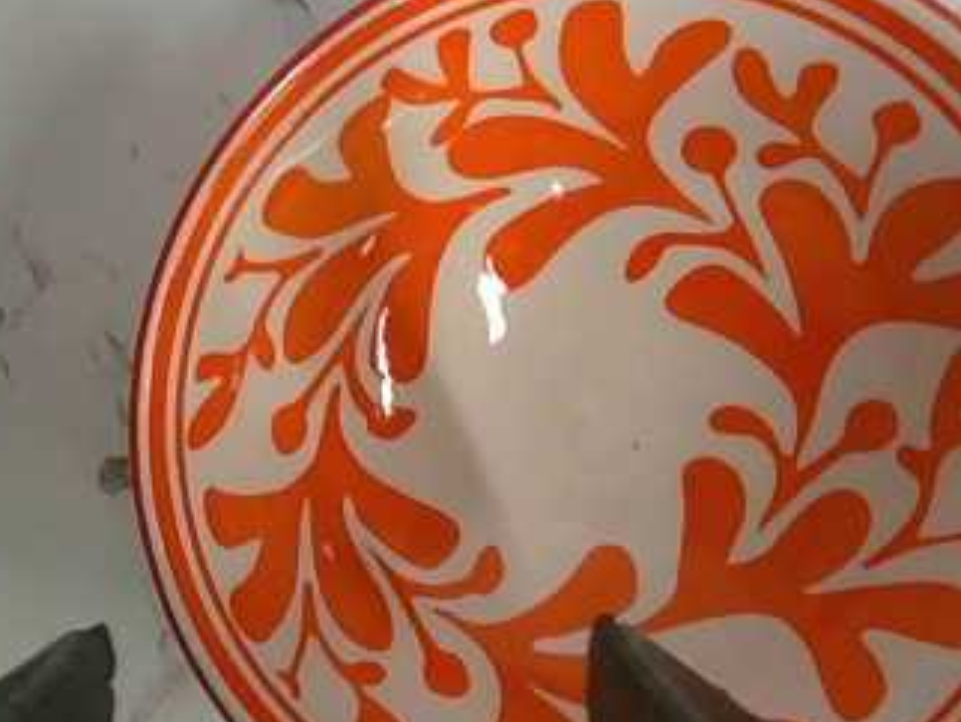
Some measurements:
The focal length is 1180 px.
Prompt: how far r the fingers from the bowl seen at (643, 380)
Reply in plain English.
Response: My estimate: 64 mm.

